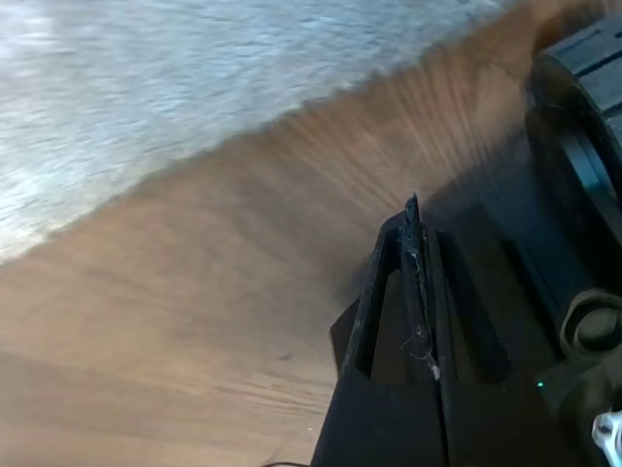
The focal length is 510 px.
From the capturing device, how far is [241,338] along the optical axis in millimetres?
499

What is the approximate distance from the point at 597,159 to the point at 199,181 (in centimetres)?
22.1

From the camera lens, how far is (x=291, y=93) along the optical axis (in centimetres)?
27.0

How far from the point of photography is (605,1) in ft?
0.88

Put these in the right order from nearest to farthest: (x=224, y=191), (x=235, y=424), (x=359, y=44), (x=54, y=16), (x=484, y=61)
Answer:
(x=54, y=16), (x=359, y=44), (x=484, y=61), (x=224, y=191), (x=235, y=424)

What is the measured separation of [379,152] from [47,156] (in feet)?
0.61

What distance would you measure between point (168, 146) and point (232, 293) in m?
0.18

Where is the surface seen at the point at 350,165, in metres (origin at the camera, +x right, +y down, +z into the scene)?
(0.026, -0.044, 0.334)

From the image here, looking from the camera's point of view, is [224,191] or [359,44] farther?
[224,191]

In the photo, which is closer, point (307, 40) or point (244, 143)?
point (307, 40)

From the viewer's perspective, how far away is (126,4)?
21.4 centimetres

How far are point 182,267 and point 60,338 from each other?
130 mm

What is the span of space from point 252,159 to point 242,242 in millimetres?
83

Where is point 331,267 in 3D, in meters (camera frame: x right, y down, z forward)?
(0.018, 0.029, 0.429)

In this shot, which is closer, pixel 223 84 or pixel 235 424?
pixel 223 84

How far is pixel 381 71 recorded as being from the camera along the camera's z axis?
277 millimetres

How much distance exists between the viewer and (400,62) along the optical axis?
0.27 m

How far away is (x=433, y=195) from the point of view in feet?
1.25

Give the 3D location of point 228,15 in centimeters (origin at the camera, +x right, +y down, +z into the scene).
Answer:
(-3.3, -9.1, 22.1)

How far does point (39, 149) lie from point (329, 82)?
146mm

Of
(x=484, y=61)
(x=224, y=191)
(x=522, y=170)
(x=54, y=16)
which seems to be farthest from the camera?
(x=522, y=170)

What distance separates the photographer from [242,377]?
58.1 cm

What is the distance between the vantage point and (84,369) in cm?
48.1
